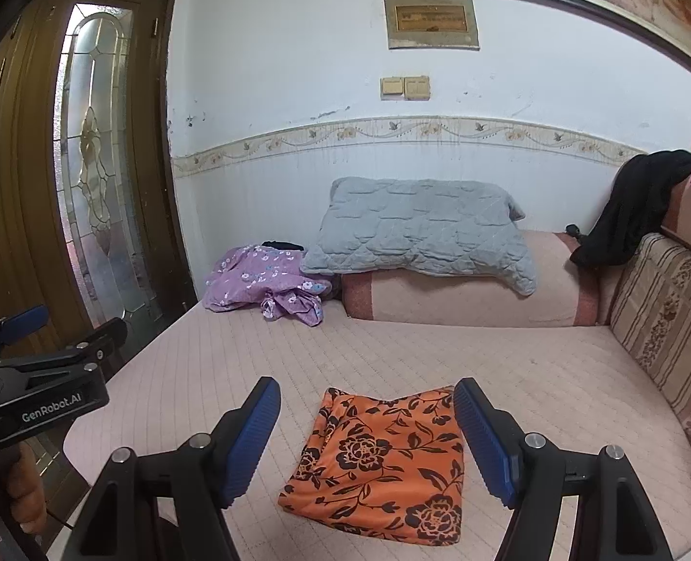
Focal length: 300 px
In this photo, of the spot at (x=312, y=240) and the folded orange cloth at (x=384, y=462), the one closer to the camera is the folded orange cloth at (x=384, y=462).
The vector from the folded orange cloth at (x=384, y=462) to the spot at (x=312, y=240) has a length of 38 in.
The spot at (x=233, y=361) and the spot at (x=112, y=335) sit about 23 in from each other.
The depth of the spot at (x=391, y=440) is 16 in.
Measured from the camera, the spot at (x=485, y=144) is 34 in away.
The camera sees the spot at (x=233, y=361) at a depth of 27 in.
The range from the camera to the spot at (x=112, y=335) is 5 in.
